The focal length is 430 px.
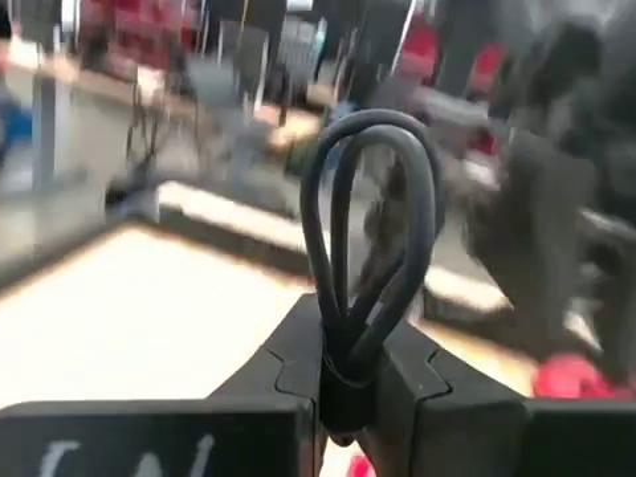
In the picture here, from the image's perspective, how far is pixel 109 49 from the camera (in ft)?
7.507

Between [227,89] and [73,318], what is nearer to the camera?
[73,318]

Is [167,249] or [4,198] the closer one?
[167,249]

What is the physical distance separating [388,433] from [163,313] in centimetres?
42.7

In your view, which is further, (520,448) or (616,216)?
(616,216)

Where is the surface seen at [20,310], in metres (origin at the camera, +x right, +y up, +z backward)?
(-0.287, -0.070, -0.399)

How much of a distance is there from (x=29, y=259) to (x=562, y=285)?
494 mm

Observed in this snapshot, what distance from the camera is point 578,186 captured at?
0.169m

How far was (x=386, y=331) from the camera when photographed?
79 millimetres

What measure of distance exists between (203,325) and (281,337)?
402mm

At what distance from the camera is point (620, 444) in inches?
1.45

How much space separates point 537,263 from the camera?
17.0cm

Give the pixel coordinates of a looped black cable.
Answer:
(366,239)

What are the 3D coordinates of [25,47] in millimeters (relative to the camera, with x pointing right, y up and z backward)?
(-1506, 987, -2140)

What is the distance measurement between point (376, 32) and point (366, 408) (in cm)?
392.5

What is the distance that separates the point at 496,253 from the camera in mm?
188

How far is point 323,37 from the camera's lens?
3634 mm

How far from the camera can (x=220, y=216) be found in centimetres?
70.3
